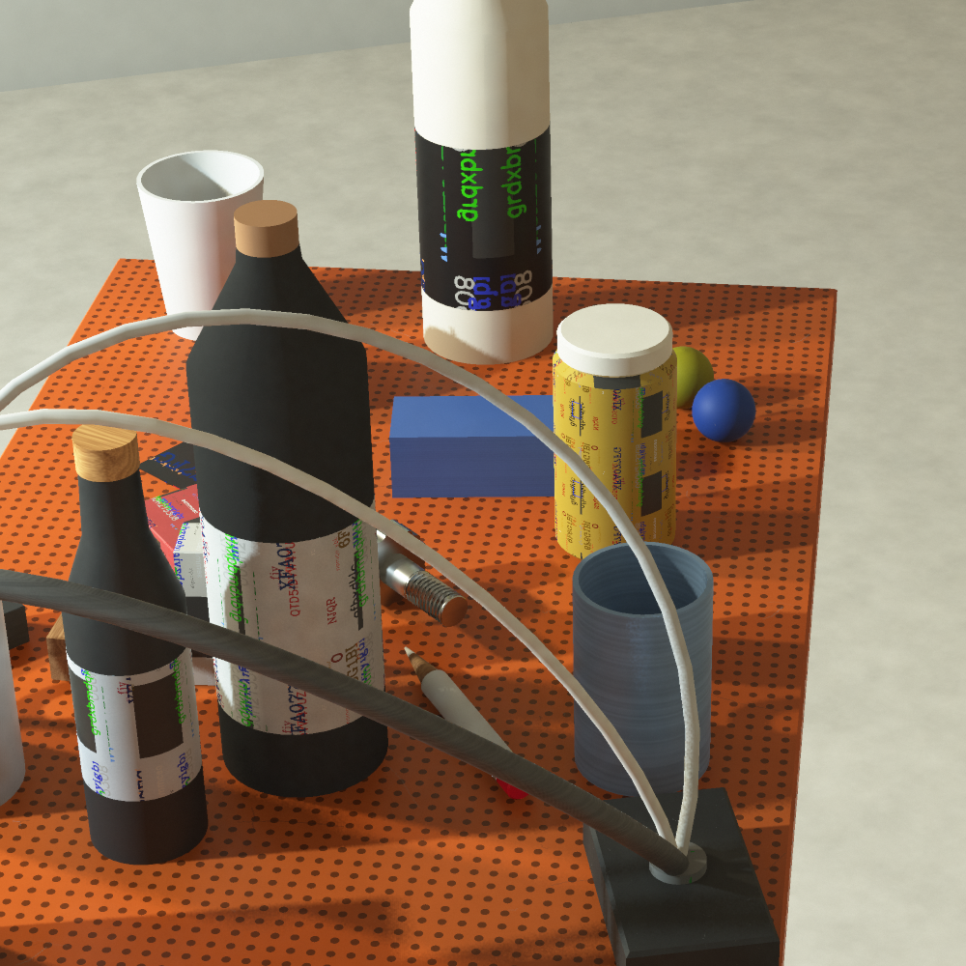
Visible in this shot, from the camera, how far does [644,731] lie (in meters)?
1.36

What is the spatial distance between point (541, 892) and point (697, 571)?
0.18 metres

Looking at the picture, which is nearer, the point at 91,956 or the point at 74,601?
the point at 74,601

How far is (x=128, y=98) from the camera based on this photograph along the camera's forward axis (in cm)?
404.6

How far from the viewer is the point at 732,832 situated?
1311 millimetres

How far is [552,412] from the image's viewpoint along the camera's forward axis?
5.397ft

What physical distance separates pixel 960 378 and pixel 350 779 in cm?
196.2

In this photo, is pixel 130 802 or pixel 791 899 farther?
pixel 791 899

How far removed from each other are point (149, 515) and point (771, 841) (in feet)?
1.45

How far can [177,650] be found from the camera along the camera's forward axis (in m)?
1.30

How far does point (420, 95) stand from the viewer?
1716mm

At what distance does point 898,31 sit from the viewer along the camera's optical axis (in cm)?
419.2

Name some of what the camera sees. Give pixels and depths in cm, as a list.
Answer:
- bottle [284, 530]: 130.8 cm

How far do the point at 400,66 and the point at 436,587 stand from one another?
8.918 feet

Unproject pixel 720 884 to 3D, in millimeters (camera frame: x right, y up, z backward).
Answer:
(112, -190, -1277)

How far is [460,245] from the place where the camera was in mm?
1749

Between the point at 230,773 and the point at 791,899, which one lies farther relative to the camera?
the point at 791,899

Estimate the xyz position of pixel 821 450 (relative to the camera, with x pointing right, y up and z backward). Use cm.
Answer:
(21.1, 2.0, -168.2)
